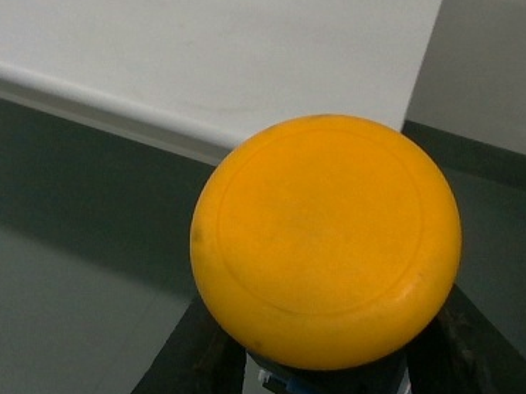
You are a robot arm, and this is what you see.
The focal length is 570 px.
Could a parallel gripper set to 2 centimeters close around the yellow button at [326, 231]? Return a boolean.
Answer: False
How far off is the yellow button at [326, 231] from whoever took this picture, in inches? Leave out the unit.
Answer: 2.9
